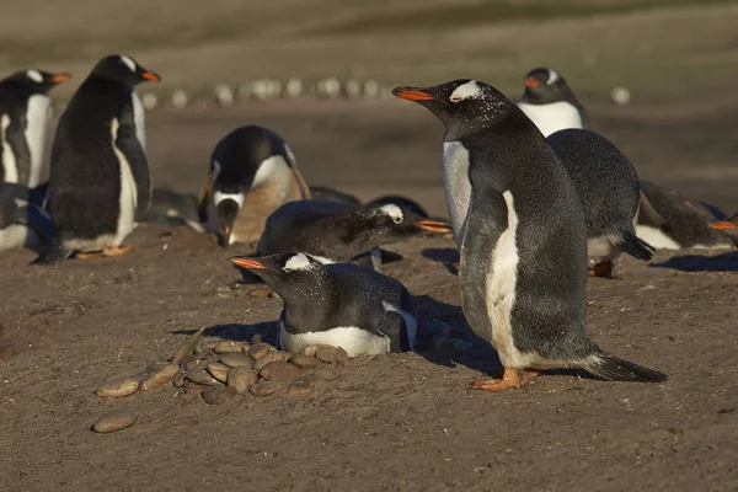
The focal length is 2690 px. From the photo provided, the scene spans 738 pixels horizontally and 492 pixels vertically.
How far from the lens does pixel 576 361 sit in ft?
34.2

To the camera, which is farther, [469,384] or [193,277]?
[193,277]

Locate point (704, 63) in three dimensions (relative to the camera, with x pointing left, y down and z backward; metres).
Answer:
(-6.80, -3.70, -54.56)

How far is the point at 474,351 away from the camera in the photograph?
1184 centimetres

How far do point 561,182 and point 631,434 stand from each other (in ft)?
5.58

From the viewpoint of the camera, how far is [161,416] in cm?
1101

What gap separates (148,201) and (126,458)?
10.5 metres

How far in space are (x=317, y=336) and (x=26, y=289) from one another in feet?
19.8

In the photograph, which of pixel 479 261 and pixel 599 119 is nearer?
pixel 479 261

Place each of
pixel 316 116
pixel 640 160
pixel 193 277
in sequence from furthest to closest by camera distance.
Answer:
pixel 316 116 > pixel 640 160 > pixel 193 277

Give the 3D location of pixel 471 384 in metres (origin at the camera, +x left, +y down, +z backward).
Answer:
(-0.40, 0.54, -10.53)

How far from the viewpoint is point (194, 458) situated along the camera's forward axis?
393 inches

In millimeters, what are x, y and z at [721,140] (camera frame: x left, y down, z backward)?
(-4658, -1390, -35562)

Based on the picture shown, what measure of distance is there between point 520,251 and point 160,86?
150ft

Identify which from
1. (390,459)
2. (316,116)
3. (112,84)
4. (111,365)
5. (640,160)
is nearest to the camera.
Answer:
(390,459)

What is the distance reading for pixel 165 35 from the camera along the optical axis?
7475 cm

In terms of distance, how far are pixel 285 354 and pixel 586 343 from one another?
157 centimetres

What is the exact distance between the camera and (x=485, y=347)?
12.0 meters

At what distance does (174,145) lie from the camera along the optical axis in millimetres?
38594

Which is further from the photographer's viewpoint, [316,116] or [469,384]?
[316,116]

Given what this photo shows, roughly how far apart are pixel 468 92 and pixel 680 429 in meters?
2.22

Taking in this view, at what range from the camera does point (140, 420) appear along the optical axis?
1102 centimetres

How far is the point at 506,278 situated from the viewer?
1037cm
